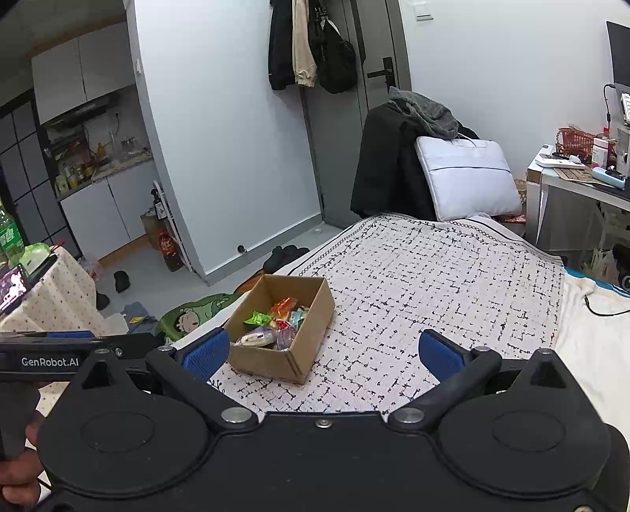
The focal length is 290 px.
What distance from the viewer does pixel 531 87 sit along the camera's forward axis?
0.718m

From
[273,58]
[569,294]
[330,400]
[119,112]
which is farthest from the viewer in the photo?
[119,112]

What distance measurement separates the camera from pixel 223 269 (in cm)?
163.4

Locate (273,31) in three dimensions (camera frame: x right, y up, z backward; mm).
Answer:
(-280, 1266, -1253)

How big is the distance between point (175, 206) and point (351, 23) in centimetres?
132.3

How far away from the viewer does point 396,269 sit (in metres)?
0.704

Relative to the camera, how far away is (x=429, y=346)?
0.121 meters

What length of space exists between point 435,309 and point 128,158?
258.7cm

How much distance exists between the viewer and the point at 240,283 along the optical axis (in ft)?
5.167

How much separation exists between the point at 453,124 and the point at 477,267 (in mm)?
523

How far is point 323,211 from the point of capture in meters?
2.037

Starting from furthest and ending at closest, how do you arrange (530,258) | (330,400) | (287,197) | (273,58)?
(287,197)
(273,58)
(530,258)
(330,400)

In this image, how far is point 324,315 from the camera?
55.6 cm

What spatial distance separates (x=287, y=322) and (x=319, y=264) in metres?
0.252

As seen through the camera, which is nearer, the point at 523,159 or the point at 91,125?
the point at 523,159

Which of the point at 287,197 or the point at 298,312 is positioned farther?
the point at 287,197

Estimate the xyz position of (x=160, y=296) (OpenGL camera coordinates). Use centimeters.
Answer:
(-100.0, -23.0, -159.2)

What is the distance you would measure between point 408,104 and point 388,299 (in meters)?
0.650

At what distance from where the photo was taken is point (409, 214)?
89.6 centimetres

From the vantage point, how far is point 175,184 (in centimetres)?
132.3

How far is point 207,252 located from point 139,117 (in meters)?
1.920

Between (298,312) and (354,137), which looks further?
(354,137)

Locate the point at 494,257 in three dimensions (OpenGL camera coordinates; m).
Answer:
(0.429, 0.004, -0.651)
